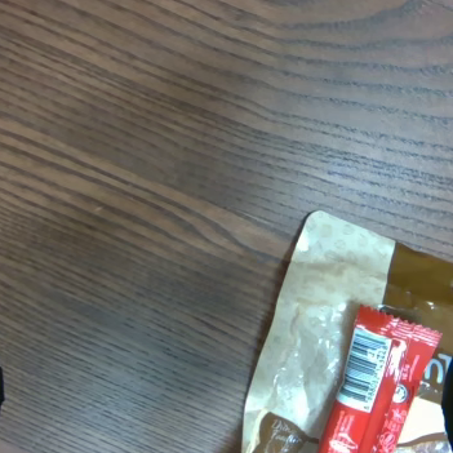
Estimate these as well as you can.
Looking from the bottom of the picture upward, is the brown snack pouch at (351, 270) seen later than the red wrapper?
yes
Should a stitched panorama frame go on the right or left edge to reveal more space on the side of the gripper opposite the red wrapper?
left
